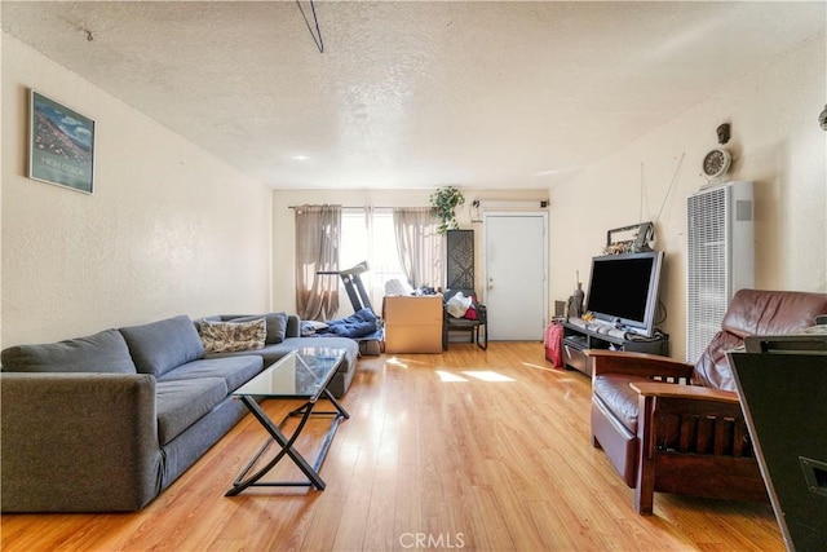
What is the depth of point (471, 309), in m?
4.836
